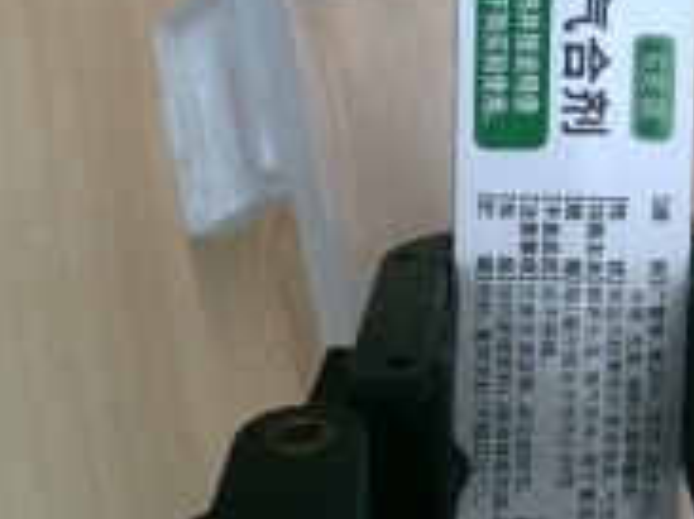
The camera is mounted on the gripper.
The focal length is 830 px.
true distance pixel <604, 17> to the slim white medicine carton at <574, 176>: 1.8cm
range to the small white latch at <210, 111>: 25.4cm
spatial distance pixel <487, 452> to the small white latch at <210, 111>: 18.0cm
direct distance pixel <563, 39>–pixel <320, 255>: 11.9cm
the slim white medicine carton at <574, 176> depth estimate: 9.1cm
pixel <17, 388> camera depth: 30.4cm
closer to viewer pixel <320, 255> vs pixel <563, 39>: Pixel <563, 39>
